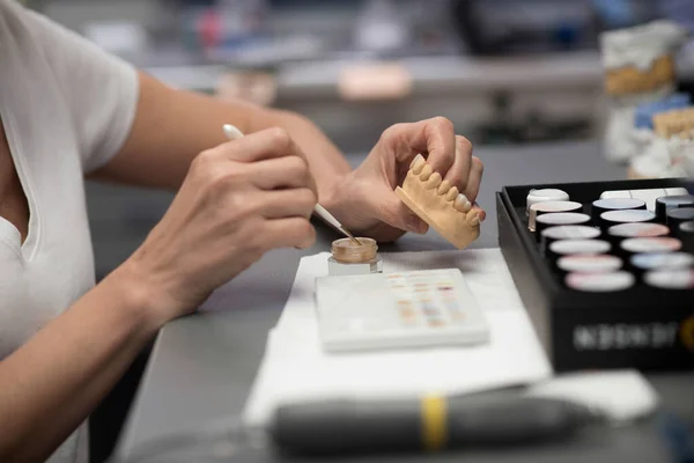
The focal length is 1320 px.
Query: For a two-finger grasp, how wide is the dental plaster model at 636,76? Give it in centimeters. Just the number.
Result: 5.5
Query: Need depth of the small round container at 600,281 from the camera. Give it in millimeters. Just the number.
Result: 596
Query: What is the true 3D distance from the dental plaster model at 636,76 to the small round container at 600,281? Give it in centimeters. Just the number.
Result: 41.6
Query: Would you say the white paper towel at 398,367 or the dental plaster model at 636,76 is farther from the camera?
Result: dental plaster model
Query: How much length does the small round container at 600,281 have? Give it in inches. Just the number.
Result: 1.3
